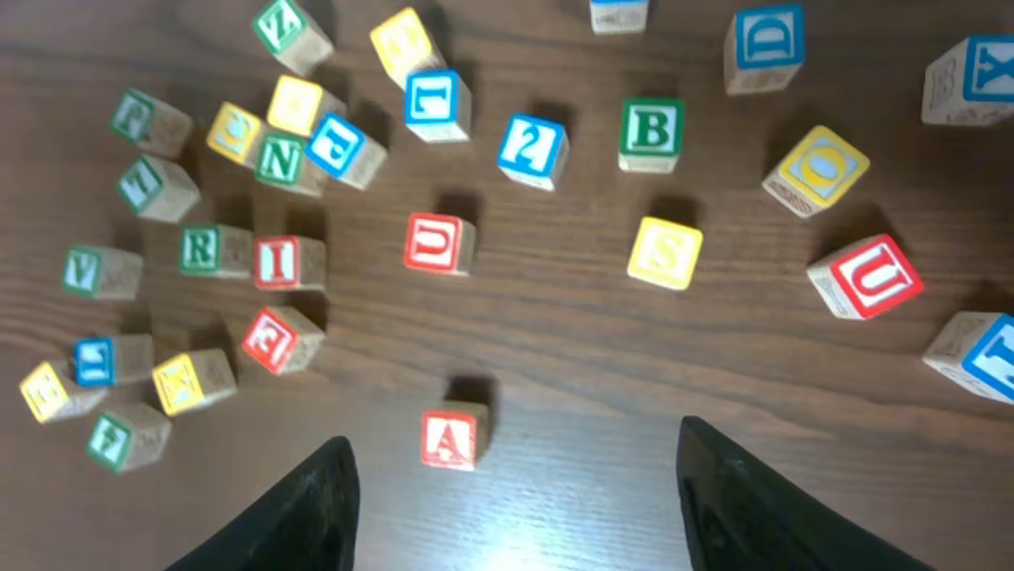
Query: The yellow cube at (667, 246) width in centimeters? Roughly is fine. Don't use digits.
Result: three centimetres
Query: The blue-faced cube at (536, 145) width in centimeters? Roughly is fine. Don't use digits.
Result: three centimetres
